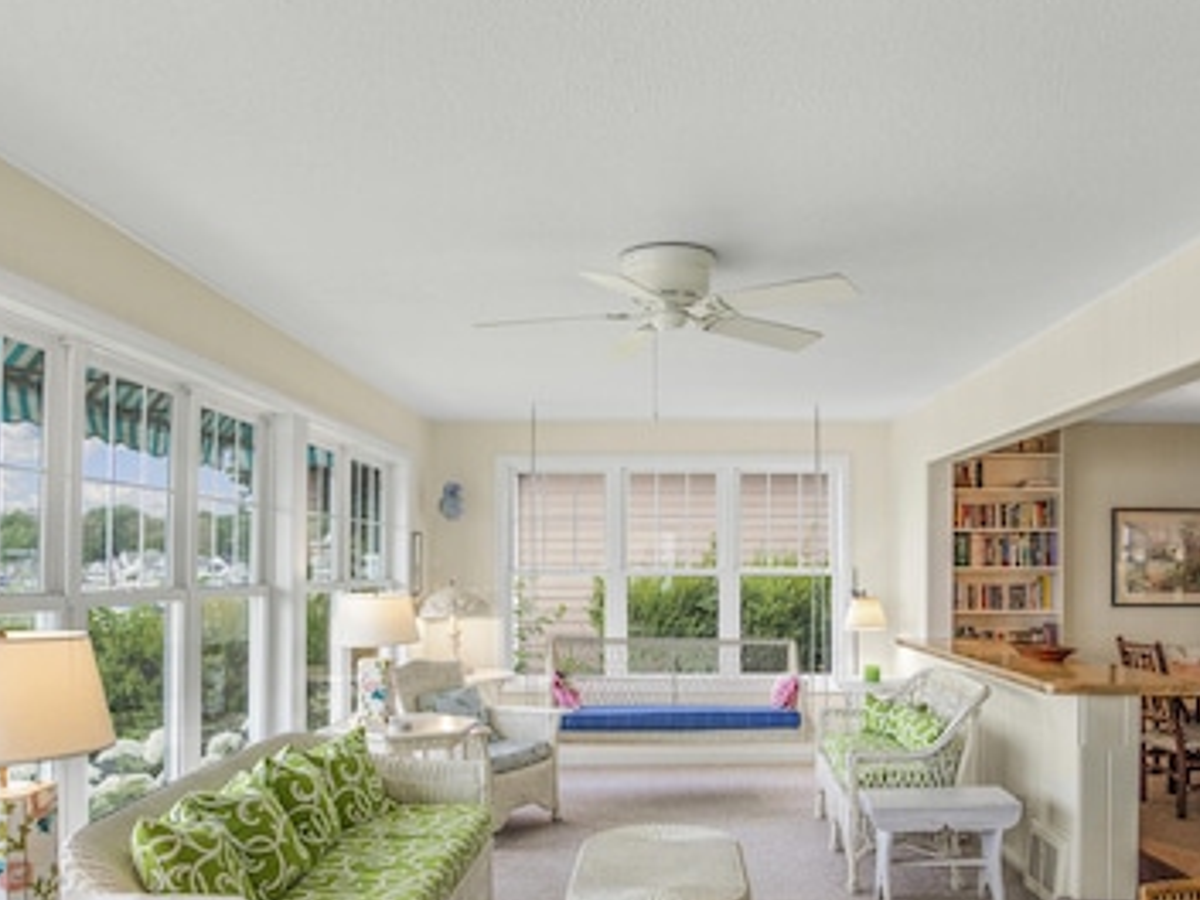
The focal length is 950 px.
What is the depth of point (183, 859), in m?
2.46
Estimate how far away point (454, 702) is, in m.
5.53
